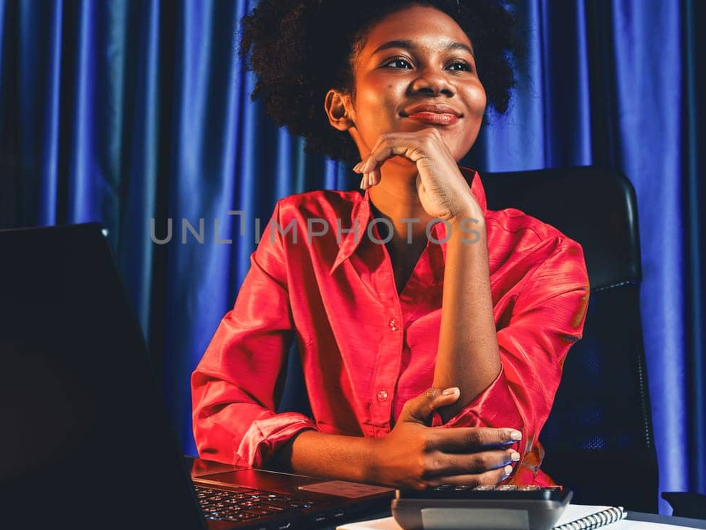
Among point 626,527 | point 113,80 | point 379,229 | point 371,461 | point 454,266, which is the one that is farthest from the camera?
point 113,80

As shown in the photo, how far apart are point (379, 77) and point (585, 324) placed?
51 centimetres

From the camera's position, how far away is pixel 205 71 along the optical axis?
2029 mm

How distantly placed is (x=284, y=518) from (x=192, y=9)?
59.7 inches

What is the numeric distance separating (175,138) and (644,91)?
1.10 meters

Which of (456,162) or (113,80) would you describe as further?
(113,80)

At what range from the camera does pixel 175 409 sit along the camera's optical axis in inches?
79.9

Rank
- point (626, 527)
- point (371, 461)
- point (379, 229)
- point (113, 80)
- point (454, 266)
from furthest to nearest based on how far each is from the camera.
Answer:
point (113, 80) → point (379, 229) → point (454, 266) → point (371, 461) → point (626, 527)

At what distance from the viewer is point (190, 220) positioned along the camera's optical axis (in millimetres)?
2020

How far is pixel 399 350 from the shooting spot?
53.4 inches

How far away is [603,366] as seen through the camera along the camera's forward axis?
1447 mm

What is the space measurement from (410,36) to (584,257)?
452 mm

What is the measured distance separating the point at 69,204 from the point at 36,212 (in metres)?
0.08

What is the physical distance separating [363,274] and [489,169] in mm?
762

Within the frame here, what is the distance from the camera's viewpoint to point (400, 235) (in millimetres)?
1474

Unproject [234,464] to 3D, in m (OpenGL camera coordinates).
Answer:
(-0.16, -0.26, -1.20)

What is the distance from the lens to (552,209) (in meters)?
1.52

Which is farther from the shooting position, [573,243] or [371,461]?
[573,243]

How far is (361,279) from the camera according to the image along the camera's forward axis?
1436 millimetres

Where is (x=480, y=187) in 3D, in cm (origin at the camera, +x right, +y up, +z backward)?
(21, 13, -149)

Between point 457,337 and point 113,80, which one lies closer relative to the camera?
point 457,337

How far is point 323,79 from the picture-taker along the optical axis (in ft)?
5.45

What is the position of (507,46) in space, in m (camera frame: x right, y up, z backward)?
(0.30, 0.43, -1.77)
